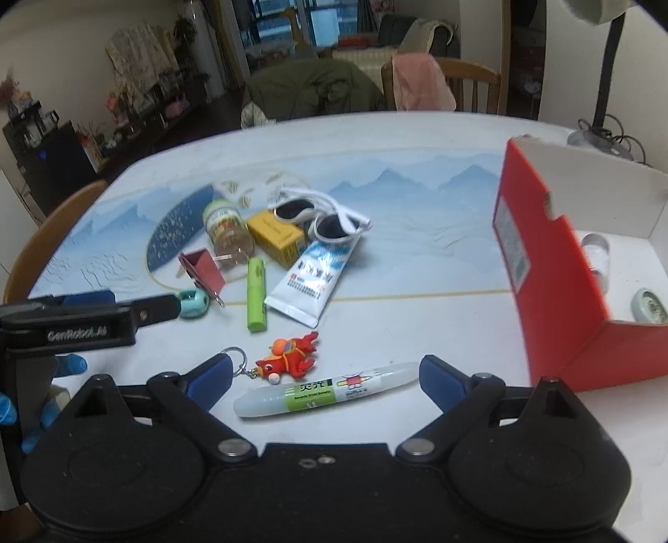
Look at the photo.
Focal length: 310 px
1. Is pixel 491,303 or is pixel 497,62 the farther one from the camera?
pixel 497,62
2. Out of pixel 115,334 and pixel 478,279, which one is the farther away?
pixel 478,279
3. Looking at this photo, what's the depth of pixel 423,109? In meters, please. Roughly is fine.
1.00
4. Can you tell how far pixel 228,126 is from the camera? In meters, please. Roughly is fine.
2.81
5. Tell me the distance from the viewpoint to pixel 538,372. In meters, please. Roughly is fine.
0.19
